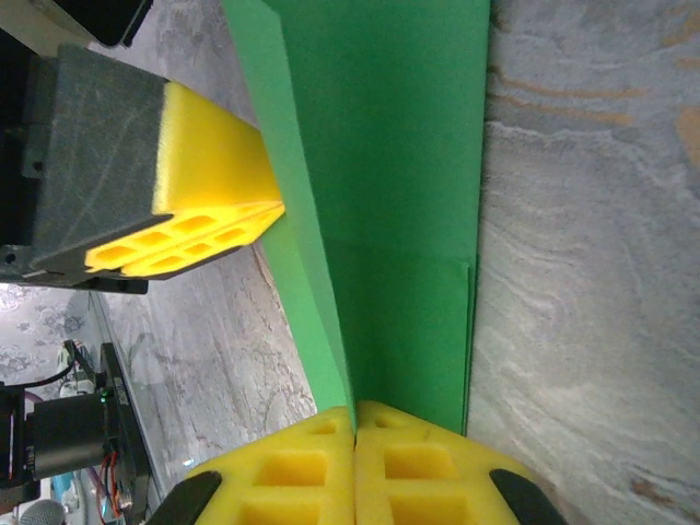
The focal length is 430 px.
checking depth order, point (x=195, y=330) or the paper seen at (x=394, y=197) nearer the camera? Looks like the paper seen at (x=394, y=197).
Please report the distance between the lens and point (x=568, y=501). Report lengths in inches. 2.6 inches from the camera.
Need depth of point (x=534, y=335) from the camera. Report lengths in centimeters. Looks like 7.1 centimeters.
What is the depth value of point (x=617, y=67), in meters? Its depth is about 0.061 meters.
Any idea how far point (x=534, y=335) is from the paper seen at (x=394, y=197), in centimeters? Roughly 3.5 centimeters.
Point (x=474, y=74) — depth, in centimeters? 7.6 centimeters from the camera.
